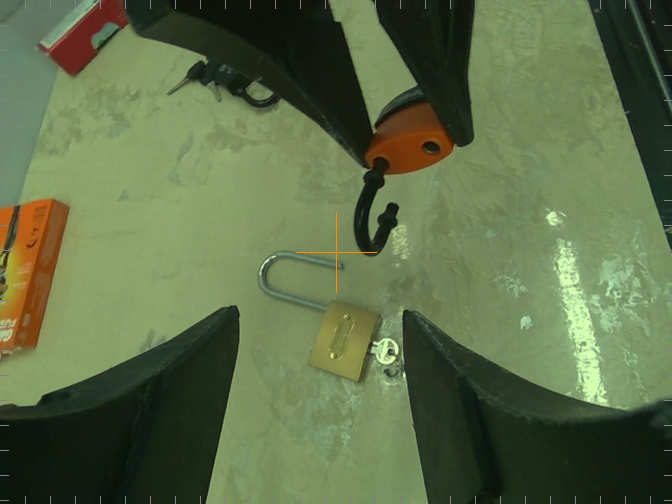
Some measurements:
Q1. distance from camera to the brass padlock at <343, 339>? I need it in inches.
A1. 13.0 inches

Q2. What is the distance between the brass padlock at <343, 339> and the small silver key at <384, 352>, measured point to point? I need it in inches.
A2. 1.3 inches

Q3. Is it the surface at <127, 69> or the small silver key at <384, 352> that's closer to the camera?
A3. the small silver key at <384, 352>

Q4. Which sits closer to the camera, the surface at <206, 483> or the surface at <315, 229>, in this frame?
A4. the surface at <206, 483>

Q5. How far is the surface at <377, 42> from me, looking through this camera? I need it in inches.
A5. 17.7 inches

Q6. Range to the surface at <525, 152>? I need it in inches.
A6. 14.0 inches

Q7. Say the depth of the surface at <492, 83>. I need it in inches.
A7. 15.3 inches

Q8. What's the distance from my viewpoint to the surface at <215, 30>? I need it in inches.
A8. 5.2 inches

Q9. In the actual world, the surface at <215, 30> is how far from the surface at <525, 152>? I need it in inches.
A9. 11.8 inches

